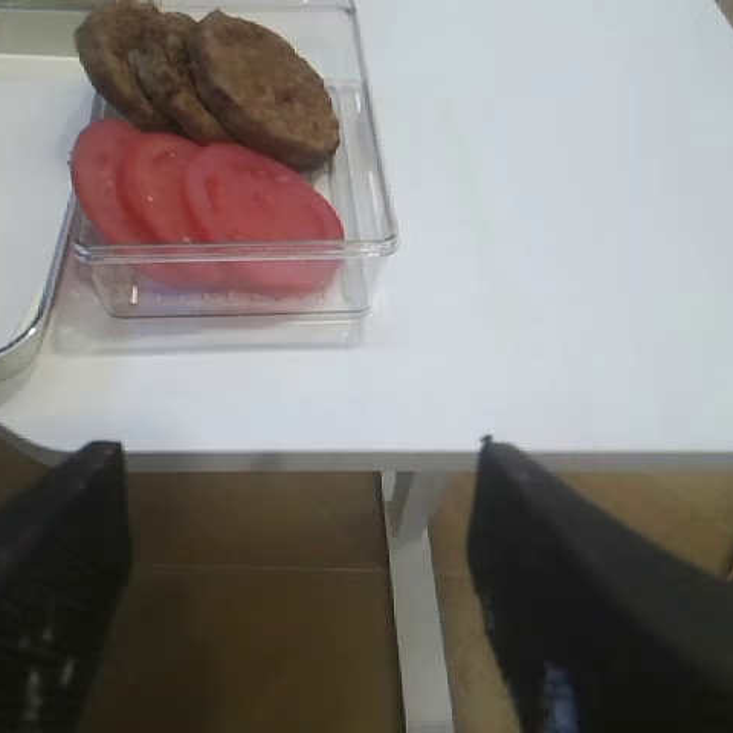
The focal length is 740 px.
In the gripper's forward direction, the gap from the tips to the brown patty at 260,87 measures 11.6 in.
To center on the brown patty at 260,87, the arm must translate left.
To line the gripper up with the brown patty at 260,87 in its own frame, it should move 0.8 in to the left and 1.9 in up.
